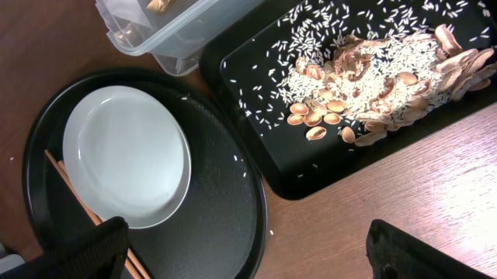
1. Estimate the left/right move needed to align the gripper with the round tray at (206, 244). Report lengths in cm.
5.5 left
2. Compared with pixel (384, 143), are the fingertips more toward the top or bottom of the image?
bottom
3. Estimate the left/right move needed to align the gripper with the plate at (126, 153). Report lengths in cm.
16.4 left
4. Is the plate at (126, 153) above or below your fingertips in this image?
above
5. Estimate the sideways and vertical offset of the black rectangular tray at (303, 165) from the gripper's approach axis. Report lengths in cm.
6.5 right; 7.9 down
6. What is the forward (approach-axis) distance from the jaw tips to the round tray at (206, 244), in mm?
176
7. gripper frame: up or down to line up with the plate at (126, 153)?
down
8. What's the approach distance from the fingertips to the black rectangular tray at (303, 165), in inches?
7.2
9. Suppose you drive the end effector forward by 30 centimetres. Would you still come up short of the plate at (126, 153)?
no
